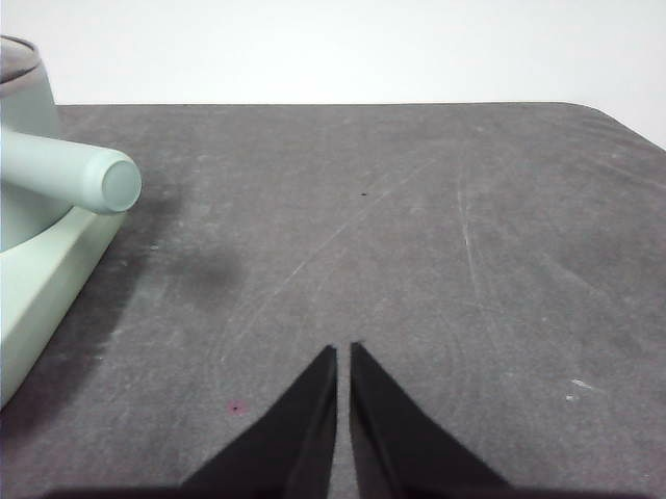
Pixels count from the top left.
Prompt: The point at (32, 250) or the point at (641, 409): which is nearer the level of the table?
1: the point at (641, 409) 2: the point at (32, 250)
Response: 1

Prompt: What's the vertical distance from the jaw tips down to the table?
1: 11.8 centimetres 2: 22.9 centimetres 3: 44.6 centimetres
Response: 1

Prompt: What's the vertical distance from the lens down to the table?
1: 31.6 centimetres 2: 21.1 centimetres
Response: 2

